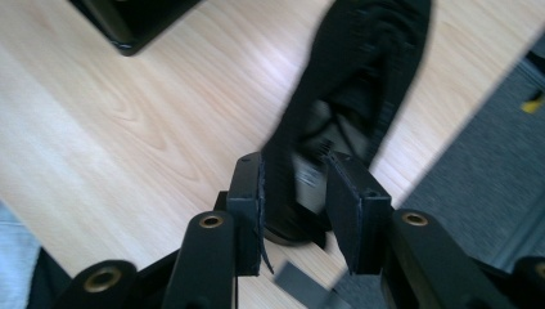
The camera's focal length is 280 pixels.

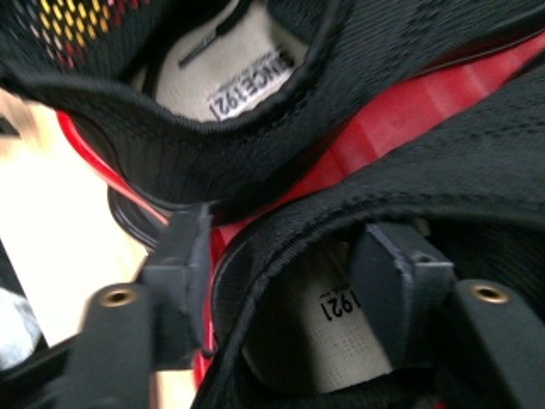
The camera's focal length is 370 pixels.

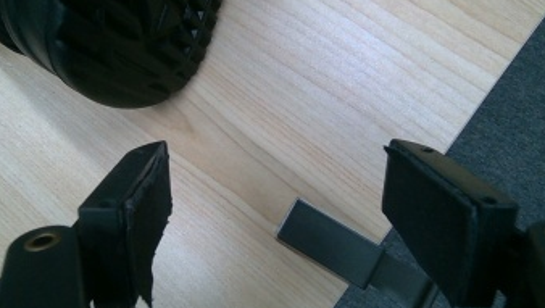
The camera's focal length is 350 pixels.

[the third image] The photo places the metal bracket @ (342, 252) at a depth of 0.163 m.
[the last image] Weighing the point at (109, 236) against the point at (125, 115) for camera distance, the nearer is the point at (109, 236).
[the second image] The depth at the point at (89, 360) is 0.052 m.
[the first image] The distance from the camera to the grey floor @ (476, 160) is 0.995 m.
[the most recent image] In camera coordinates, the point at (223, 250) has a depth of 0.165 m.
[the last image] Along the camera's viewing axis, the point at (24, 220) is 0.165 m out.
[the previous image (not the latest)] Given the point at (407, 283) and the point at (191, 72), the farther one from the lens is the point at (191, 72).
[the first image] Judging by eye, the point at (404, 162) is 0.257 m from the camera.
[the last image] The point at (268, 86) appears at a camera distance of 0.174 m.
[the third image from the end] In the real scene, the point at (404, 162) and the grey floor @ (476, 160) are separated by 0.958 m, point to point.
